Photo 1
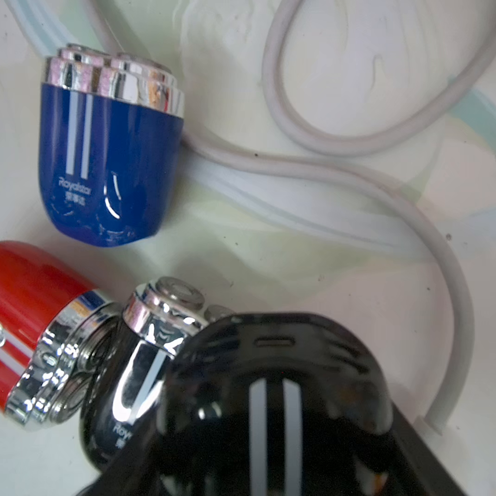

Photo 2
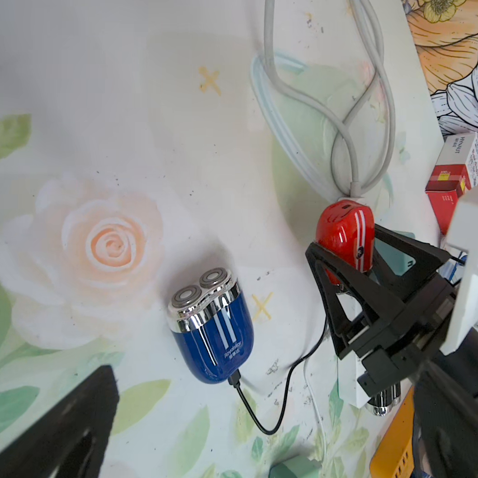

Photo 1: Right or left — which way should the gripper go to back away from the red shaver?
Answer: Right
